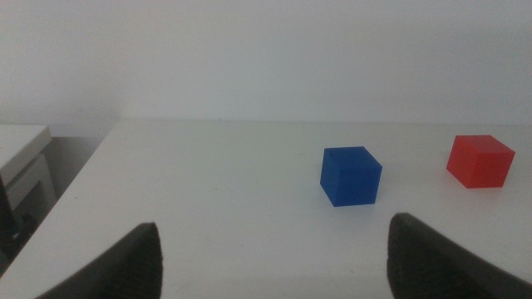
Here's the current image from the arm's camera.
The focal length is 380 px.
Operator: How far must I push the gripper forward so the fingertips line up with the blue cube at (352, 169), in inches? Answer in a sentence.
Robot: For the fingertips to be even with the blue cube at (352, 169), the arm must advance 11.1in.
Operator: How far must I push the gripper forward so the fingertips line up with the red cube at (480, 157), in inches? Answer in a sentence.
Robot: For the fingertips to be even with the red cube at (480, 157), the arm must advance 13.3in.
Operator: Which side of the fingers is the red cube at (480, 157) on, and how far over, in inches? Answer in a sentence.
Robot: The side offset from the fingertips to the red cube at (480, 157) works out to 10.4in right.
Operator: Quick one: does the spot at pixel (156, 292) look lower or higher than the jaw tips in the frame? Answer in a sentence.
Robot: The spot at pixel (156, 292) is lower in the frame.
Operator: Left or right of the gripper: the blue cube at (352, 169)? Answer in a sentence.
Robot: To bring the tool in line with the blue cube at (352, 169), nudge it right.
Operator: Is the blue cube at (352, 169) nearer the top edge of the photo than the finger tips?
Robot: Yes.
